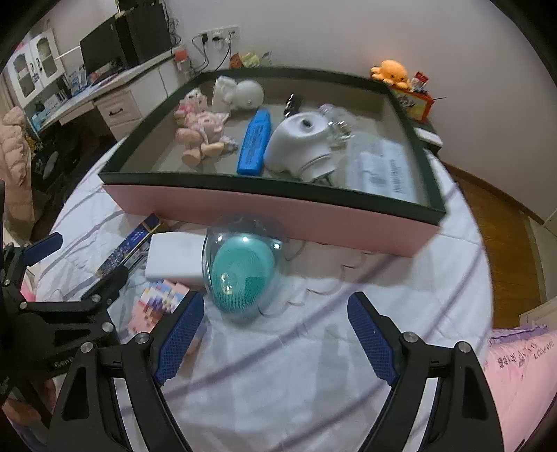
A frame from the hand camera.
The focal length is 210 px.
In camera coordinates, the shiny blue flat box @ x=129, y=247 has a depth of 15 cm.
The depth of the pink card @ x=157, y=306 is 12 cm.
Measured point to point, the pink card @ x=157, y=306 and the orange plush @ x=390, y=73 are 115 cm apart.
